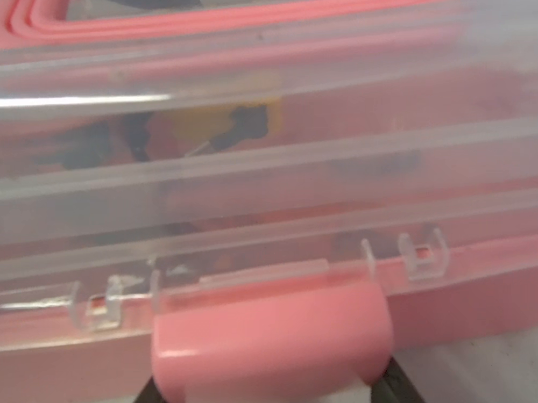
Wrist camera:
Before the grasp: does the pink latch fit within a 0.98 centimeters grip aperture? No
